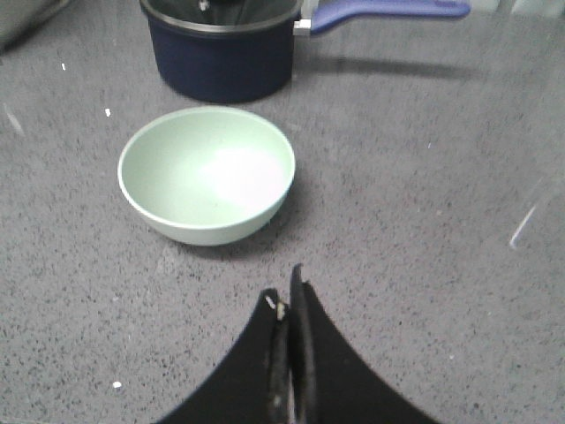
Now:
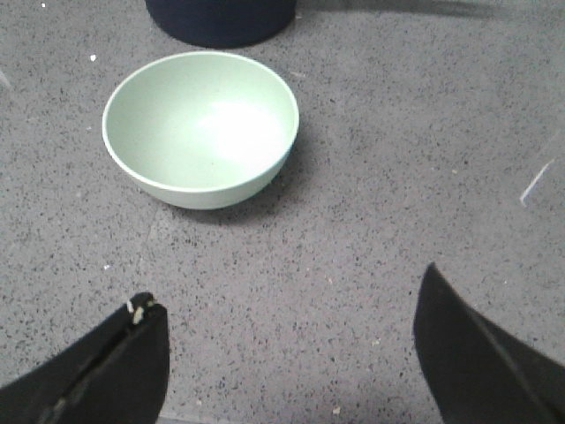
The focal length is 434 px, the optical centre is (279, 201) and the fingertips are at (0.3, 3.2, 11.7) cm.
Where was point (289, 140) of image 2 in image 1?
[287, 183]
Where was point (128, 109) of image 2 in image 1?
[141, 156]
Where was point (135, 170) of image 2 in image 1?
[146, 209]
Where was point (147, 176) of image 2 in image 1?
[157, 215]
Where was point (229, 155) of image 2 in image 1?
[231, 197]
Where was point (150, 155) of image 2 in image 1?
[160, 197]
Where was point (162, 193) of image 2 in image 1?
[170, 230]
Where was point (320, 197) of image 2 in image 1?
[315, 235]
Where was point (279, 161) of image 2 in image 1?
[277, 201]
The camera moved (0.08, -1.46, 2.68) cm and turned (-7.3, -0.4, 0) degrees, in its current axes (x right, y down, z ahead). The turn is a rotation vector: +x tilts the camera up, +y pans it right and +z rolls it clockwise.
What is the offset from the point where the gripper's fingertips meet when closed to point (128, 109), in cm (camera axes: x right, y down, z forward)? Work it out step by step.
Same point in image 1: (141, 156)
Lens distortion: small
With the camera's turn undone = (141, 156) rotated by (7.3, 0.4, 0) degrees = (141, 99)
Parallax in x = 141 - 128 = 13 px
Pixels from centre = 141 - 279 = -138 px
Depth = (focal length * move right - pixels from centre * move ahead) / parallax = (434 * 0.08 - (-138) * 2.68) / 13 = (34.72 - (-369.84)) / 13 = 404.56 / 13 = 31.1 cm
Right of the camera = (x - centre x) * depth / focal length = (128 - 279) * 31.1 / 434 = -10.8 cm
Down from the camera = (y - centre y) * depth / focal length = (109 - 201) * 31.1 / 434 = -6.6 cm
From the fingertips = (right, down, depth) - fingertips = (-10.8, -6.6, 31.1) - (0.3, 3.2, 11.7) = (-11.1, -9.8, 19.4) cm
Between the fingers? no
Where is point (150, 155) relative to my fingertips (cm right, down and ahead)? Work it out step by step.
Same point in image 1: (160, 197)
Lens distortion: small
With the camera's turn undone = (160, 197) rotated by (7.3, 0.4, 0) degrees = (162, 141)
Parallax in y = 141 - 155 = -14 px
Pixels from centre = 141 - 201 = -60 px
Depth = (focal length * move down - pixels from centre * move ahead) / parallax = (434 * (-1.46) - (-60) * 2.68) / (-14) = (-633.64 - (-160.8)) / (-14) = -472.84 / (-14) = 33.8 cm
Right of the camera = (x - centre x) * depth / focal length = (150 - 279) * 33.8 / 434 = -10.0 cm
Down from the camera = (y - centre y) * depth / focal length = (155 - 201) * 33.8 / 434 = -3.6 cm
From the fingertips = (right, down, depth) - fingertips = (-10.0, -3.6, 33.8) - (0.3, 3.2, 11.7) = (-10.3, -6.8, 22.1) cm
Between the fingers? no
